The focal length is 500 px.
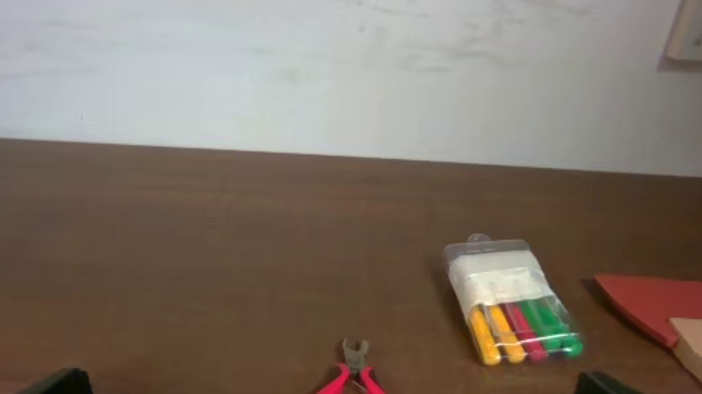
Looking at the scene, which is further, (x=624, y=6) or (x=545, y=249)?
(x=624, y=6)

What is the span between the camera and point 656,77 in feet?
1.94

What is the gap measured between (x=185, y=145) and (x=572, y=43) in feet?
1.58

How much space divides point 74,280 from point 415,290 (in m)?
0.27

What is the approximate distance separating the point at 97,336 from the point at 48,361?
3.2 cm

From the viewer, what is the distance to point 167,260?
16.23 inches

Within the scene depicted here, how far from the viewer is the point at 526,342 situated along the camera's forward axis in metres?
0.33

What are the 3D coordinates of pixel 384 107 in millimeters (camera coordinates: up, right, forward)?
(109, 40, 612)

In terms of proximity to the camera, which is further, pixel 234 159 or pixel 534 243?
pixel 234 159

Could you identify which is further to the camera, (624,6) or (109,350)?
(624,6)

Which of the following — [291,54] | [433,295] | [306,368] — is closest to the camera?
[306,368]

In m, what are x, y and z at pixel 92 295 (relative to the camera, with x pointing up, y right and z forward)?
(-0.075, -0.197, 0.366)

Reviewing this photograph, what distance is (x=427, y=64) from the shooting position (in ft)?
1.93

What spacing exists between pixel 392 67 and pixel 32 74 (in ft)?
1.44

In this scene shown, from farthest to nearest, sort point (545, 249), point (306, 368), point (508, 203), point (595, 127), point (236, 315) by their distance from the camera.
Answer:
point (595, 127)
point (508, 203)
point (545, 249)
point (236, 315)
point (306, 368)

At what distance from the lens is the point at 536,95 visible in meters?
0.60

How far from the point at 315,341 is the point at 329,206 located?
197 mm

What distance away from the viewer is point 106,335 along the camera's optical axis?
33.1 cm

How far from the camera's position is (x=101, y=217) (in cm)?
46.9

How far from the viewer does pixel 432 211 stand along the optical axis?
519mm

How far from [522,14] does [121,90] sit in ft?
1.57

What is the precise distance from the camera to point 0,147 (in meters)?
0.60

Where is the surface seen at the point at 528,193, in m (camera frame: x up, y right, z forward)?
(0.004, 0.200, 0.572)
